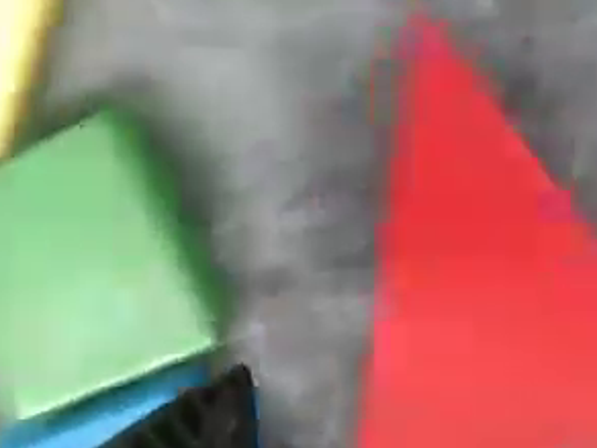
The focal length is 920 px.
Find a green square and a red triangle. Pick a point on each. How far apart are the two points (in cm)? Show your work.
Green square: at (66, 260), depth: about 12.9 cm
Red triangle: at (524, 356), depth: about 14.0 cm
Difference across the image: about 6.8 cm
Depth difference = 14.0 - 12.9 = 1.1 cm
Distance = sqrt(difference across the image^2 + depth difference^2) = sqrt(6.8^2 + 1.1^2) = 6.9 cm
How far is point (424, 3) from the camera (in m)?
0.124
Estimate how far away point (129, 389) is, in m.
0.142
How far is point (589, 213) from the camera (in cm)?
13.5
